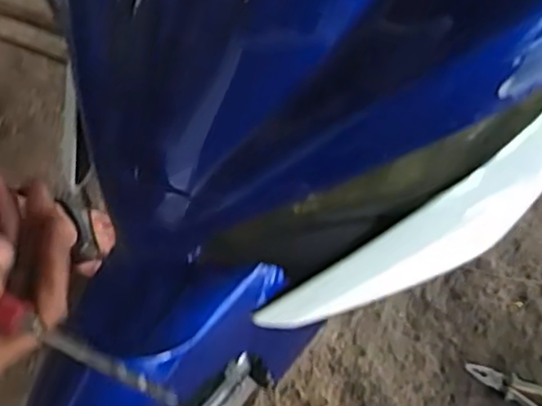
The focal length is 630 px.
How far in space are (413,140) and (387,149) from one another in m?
0.014

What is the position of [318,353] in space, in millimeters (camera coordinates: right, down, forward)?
(77, 243, 1007)

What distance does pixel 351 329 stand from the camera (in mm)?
1028

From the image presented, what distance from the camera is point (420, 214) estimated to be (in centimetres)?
38.9

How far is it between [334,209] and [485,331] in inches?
29.35

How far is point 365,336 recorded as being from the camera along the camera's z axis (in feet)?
3.356

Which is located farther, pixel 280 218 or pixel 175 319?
pixel 175 319

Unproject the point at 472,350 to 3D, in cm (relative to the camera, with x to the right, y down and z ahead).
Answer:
(32.7, 23.9, 101.8)

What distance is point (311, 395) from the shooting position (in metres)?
0.986

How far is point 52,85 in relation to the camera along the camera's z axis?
122.0 centimetres

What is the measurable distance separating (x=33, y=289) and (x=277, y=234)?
0.497 feet

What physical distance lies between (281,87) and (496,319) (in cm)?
80.6

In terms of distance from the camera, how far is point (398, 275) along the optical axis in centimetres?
41.9

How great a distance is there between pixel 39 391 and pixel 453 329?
0.691m

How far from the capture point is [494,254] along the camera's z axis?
1.075 metres

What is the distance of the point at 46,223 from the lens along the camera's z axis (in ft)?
1.118

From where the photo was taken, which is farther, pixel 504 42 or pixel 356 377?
pixel 356 377

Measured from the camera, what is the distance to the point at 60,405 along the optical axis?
0.575 m

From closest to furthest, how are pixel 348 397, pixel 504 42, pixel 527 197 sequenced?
pixel 504 42, pixel 527 197, pixel 348 397

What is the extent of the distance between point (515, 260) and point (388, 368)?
0.966 feet

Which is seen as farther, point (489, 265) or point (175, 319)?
point (489, 265)

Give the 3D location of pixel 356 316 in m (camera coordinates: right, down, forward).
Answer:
(0.143, 0.189, 1.039)

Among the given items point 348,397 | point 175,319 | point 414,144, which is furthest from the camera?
point 348,397
